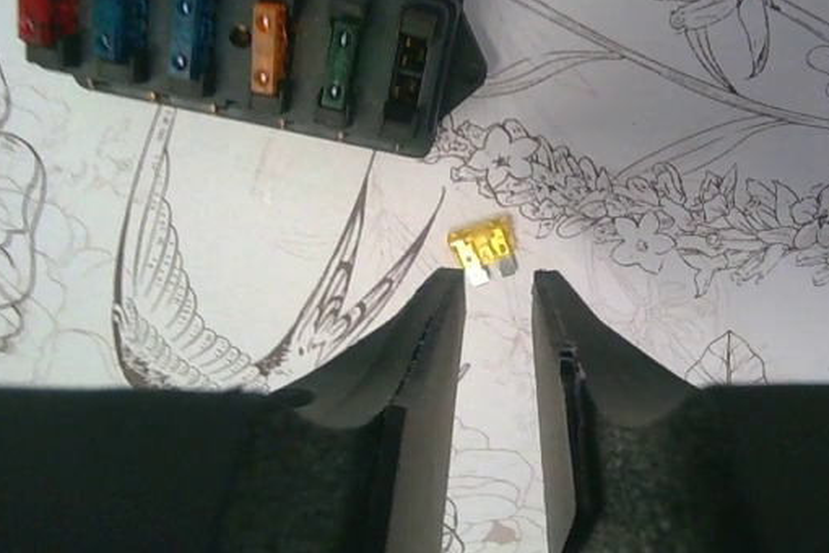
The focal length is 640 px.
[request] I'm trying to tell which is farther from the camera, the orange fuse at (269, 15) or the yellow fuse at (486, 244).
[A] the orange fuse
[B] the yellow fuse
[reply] B
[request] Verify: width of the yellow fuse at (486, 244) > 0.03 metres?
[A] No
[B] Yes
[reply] A
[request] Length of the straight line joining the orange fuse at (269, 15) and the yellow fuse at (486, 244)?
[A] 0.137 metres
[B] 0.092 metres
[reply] B
